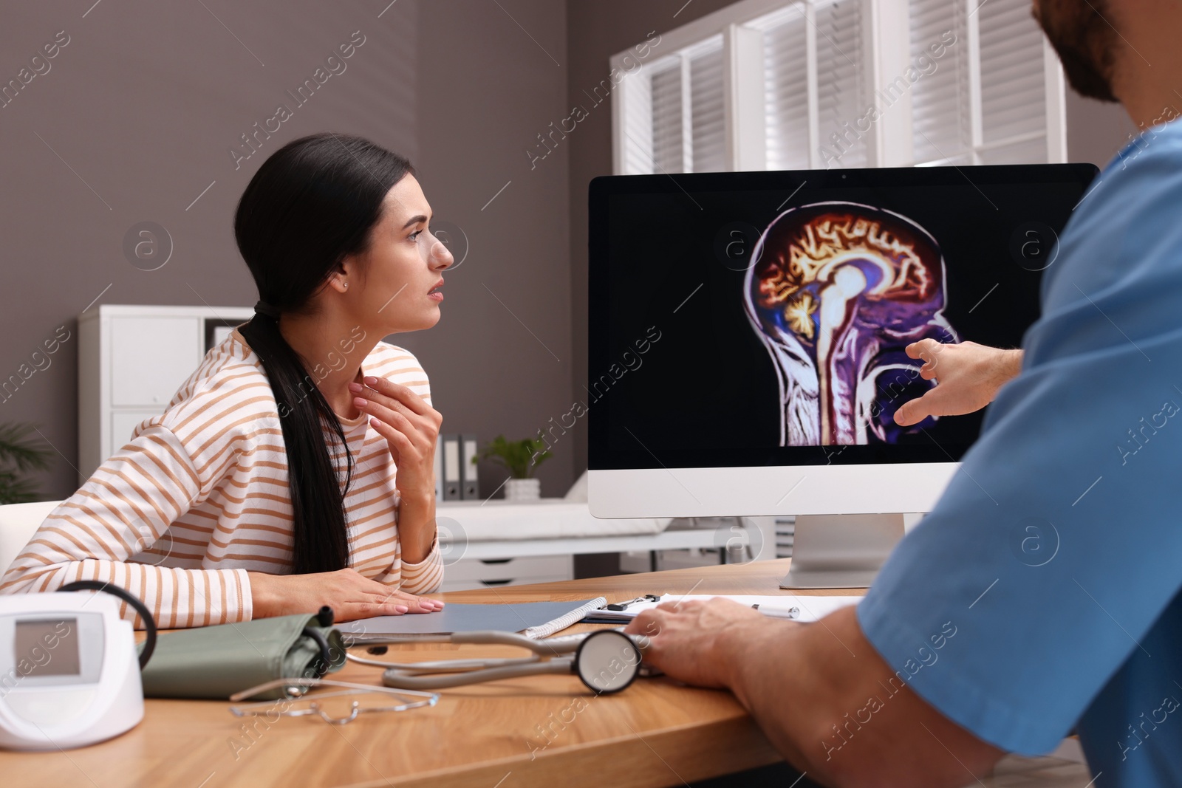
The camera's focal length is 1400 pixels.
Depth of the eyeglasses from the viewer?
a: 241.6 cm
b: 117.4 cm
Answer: b
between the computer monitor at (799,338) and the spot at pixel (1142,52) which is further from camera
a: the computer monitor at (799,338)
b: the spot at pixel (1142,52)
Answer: a
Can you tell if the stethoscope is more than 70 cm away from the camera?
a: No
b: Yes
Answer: b
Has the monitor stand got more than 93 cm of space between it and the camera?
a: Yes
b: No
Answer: a
